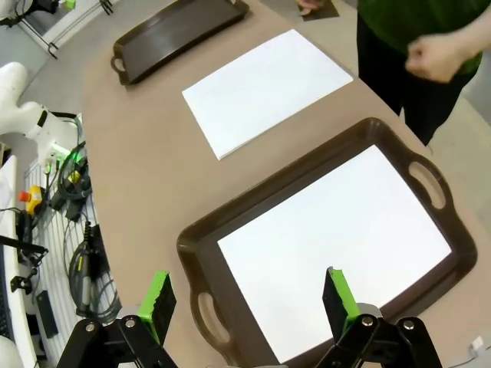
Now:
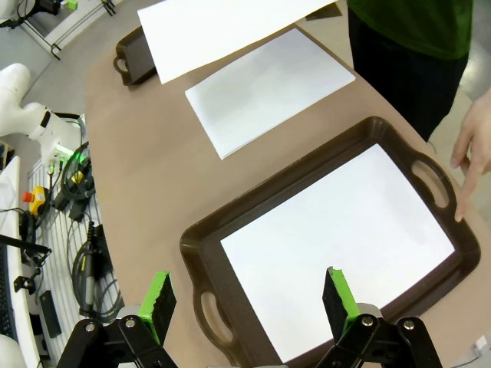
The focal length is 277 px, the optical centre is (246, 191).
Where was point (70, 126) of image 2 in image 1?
[67, 126]
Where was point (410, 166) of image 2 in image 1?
[407, 167]
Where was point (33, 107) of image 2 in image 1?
[30, 106]
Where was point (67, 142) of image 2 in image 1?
[63, 142]
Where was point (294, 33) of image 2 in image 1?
[292, 34]
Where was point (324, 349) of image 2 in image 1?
[324, 349]
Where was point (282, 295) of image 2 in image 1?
[279, 296]
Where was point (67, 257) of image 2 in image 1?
[63, 257]
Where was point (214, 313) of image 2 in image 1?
[211, 313]
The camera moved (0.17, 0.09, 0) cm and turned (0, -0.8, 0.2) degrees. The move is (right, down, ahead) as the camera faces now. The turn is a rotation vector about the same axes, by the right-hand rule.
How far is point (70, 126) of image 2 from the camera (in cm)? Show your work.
Match in image 1: (67, 126)
Lens distortion: too large to triangulate
Depth ≈ 80.5 cm
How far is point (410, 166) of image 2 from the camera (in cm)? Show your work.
Match in image 1: (407, 167)
Lens distortion: too large to triangulate
Depth ≈ 37.0 cm
